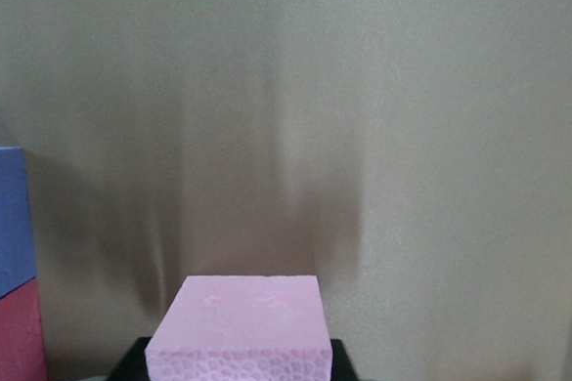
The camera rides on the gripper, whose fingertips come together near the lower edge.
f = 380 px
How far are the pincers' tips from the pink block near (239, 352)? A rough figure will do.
0.05 m

